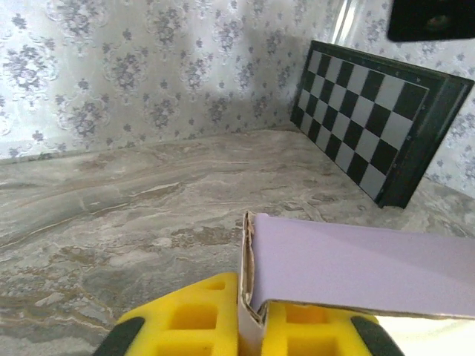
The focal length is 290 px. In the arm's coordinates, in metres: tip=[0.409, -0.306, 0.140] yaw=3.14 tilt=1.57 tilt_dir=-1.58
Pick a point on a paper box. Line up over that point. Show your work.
Paper box: at (367, 270)
Where the gripper would land: (245, 287)
Error right in the image ≈ 0.027 m
Error up in the image ≈ -0.011 m (measured parallel to the ground, though from here the point appears above the landing spot)
Image right, in the arm's axes = (cos(yaw), sin(yaw)) = (cos(3.14), sin(3.14)) = (-1.000, 0.002)
Image up, in the arm's axes = (-sin(yaw), cos(yaw)) = (-0.002, -1.000)
Move = error right × image right + error up × image up = 0.027 × (-1.000, 0.002) + (-0.011) × (-0.002, -1.000) = (-0.027, 0.011) m
New position = tip + move = (0.409, -0.306) + (-0.027, 0.011) = (0.382, -0.295) m
Distance to move = √((-0.027)² + 0.011²) = 0.029 m
Already lined up (within 0.02 m)? 0.029 ≥ 0.02, so no
